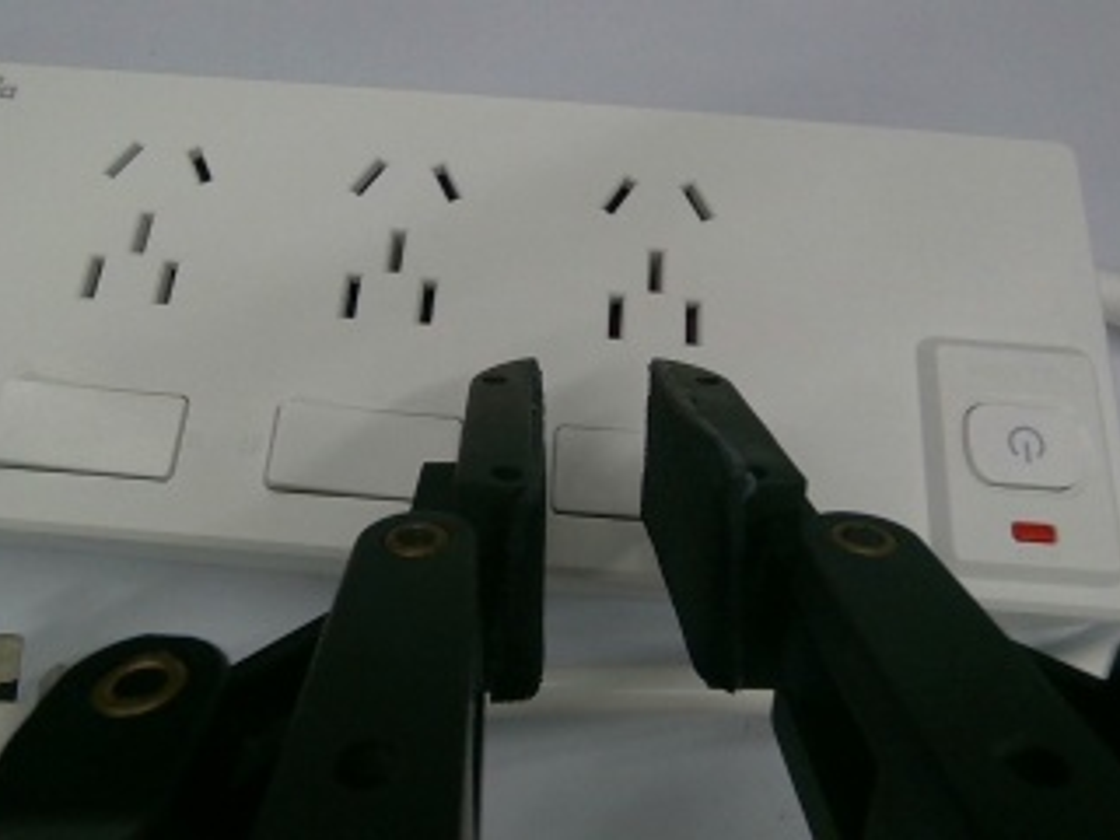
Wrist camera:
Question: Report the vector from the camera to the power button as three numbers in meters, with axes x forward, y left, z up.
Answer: [0.117, -0.075, -0.003]

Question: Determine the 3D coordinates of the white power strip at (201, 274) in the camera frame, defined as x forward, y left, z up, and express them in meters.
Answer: [0.127, 0.057, 0.025]

